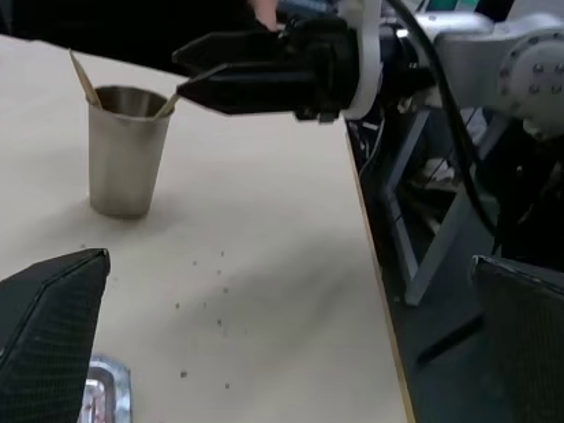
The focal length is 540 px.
Question: What distance separates pixel <249, 339> from pixel <332, 60> (mm)? Roughly is fine. Leave out the unit.
Answer: 171

Question: Which is closer to where the photo was taken from, the cup at <124, 154> or pixel <279, 242>?
Answer: cup at <124, 154>

Question: At what distance from the camera does pixel <332, 60> appear (mm)? Roughly is fine. Leave out the unit.
Answer: 307

Question: Distance of pixel <187, 219> from the lens (mm)? Roughly is fine. Leave out the unit.
Answer: 426

Question: what depth is pixel <249, 339> at
(in mm) Roughly is fine. Leave out the unit.
Answer: 328

Question: How far does the camera sit from pixel <21, 377> (mm)? Roughly is fine. Leave out the unit.
Answer: 63

